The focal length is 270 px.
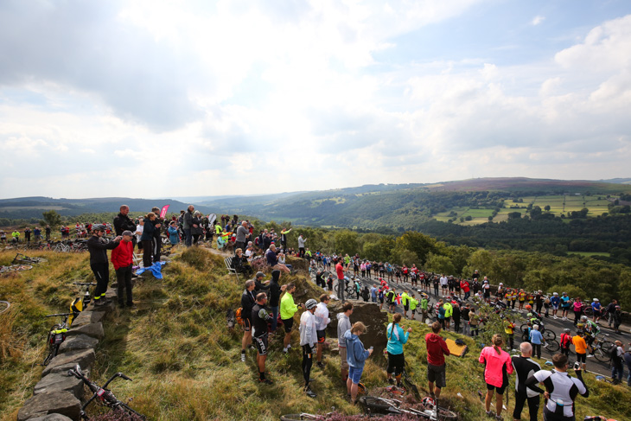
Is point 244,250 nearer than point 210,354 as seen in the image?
No

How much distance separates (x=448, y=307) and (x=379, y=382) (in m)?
9.84

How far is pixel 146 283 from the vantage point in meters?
9.20

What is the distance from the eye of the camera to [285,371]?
6.98 m

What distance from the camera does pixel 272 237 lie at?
56.2 ft

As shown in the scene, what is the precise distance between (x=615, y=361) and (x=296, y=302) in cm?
1269

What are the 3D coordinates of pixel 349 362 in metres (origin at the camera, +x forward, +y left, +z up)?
(5.87, -0.73, -3.27)

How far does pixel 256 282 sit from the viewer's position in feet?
24.8

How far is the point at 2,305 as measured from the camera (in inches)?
277

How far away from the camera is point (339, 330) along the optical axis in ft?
21.2

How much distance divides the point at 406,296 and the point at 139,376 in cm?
1496

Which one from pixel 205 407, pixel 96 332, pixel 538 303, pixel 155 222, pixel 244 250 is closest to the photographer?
pixel 205 407

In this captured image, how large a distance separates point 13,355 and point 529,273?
68.9m

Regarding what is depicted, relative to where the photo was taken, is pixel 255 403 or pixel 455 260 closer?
pixel 255 403

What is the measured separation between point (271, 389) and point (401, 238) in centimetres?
7783

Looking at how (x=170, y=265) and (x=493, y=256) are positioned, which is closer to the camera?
(x=170, y=265)

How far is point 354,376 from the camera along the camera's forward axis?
5875mm

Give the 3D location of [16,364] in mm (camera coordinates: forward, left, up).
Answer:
(5574, 6095, -3140)

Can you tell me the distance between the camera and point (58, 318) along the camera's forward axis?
716cm

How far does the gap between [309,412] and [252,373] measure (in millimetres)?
1763

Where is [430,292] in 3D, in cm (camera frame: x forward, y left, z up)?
(2572, -1078, -773)

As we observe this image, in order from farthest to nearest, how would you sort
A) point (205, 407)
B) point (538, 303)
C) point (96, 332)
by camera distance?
point (538, 303) > point (96, 332) > point (205, 407)

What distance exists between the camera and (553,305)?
1847 centimetres
